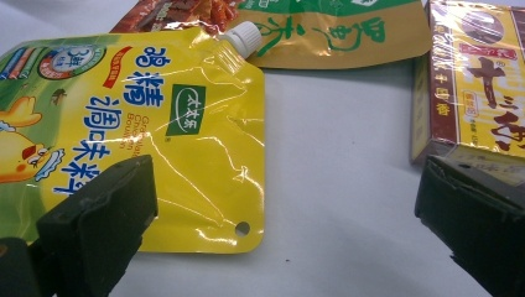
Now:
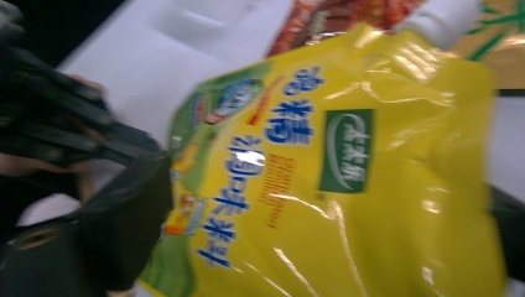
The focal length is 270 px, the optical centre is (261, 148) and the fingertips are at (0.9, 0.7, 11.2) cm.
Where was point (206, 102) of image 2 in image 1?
[39, 57]
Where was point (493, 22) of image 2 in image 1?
[274, 30]
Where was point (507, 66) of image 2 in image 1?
[280, 55]
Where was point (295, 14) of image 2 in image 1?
[145, 2]
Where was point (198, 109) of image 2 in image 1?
[28, 62]
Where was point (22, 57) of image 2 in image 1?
out of view
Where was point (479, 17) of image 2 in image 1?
[267, 27]
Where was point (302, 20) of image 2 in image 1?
[149, 7]
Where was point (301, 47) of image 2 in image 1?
[149, 31]
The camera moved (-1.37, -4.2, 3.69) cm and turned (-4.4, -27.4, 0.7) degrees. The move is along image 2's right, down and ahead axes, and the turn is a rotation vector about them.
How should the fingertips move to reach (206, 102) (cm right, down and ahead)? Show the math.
Same point in image 1: (39, 57)
Lens distortion: small
With the camera's turn undone = (39, 57) rotated by (4.4, 27.4, -0.7) degrees = (200, 57)
Disparity in y = 57 - 102 = -45 px
Pixels from centre = 57 - 148 = -91 px
Depth = (focal length · move down - pixels from centre · move ahead) / disparity = (270 · (-4.2) - (-91) · 3.69) / (-45) = (-1134 - (-335.79)) / (-45) = -798.21 / (-45) = 17.7 cm
Right of the camera = (x - centre x) · depth / focal length = (206 - 261) · 17.7 / 270 = -3.6 cm
Down from the camera = (y - centre y) · depth / focal length = (102 - 148) · 17.7 / 270 = -3.0 cm
From the fingertips = (right, down, depth) - fingertips = (-3.6, -3.0, 17.7) - (0.9, 0.7, 11.2) = (-4.5, -3.7, 6.5) cm
Between the fingers? no
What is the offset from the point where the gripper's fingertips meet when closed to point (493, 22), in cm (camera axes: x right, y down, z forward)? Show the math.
Same point in image 1: (274, 30)
Lens distortion: small
With the camera's turn undone = (274, 30) rotated by (4.4, 27.4, -0.7) degrees = (420, -18)
Disparity in x = 420 - 493 = -73 px
Pixels from centre = 420 - 261 = 159 px
Depth = (focal length · move right - pixels from centre · move ahead) / disparity = (270 · (-1.37) - 159 · 3.69) / (-73) = (-369.9 - 586.71) / (-73) = -956.61 / (-73) = 13.1 cm
Right of the camera = (x - centre x) · depth / focal length = (493 - 261) · 13.1 / 270 = 11.3 cm
Down from the camera = (y - centre y) · depth / focal length = (22 - 148) · 13.1 / 270 = -6.1 cm
From the fingertips = (right, down, depth) - fingertips = (11.3, -6.1, 13.1) - (0.9, 0.7, 11.2) = (10.4, -6.8, 1.9) cm
Between the fingers? no
